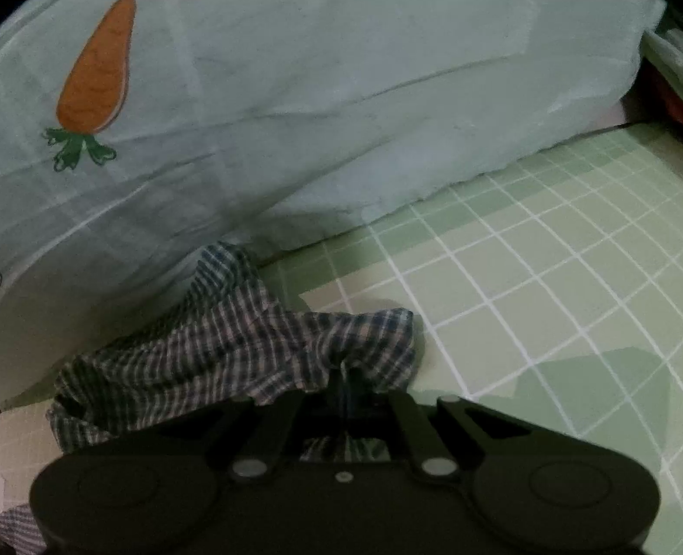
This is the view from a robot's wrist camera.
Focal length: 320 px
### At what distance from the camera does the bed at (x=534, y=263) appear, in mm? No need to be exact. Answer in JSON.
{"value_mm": 184}

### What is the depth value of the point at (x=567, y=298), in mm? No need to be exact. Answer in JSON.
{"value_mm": 160}

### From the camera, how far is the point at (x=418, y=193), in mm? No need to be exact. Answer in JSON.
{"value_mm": 246}

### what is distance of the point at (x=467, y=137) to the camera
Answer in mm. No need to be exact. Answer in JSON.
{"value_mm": 205}

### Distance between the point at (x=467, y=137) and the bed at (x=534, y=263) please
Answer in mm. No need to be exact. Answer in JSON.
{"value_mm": 101}

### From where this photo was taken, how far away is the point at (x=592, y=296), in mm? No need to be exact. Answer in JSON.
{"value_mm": 153}

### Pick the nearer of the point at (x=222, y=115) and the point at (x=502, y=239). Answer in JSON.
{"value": "point at (x=222, y=115)"}

